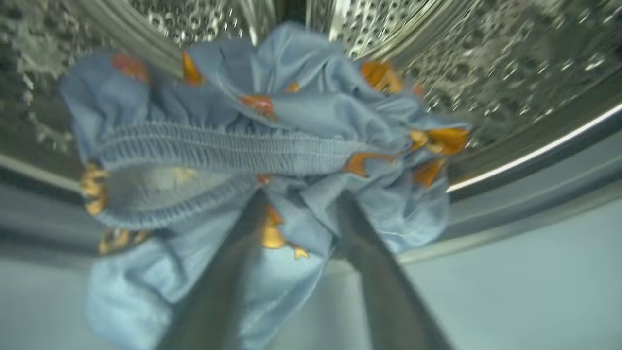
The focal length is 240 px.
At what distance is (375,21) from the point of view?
33.0 cm

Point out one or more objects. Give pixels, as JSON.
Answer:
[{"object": "light blue orange-printed garment", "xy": [291, 112]}, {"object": "drum", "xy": [485, 49]}]

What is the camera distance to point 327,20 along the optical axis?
12.96 inches

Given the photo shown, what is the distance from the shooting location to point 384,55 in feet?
1.16

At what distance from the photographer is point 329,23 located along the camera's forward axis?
33.0 cm
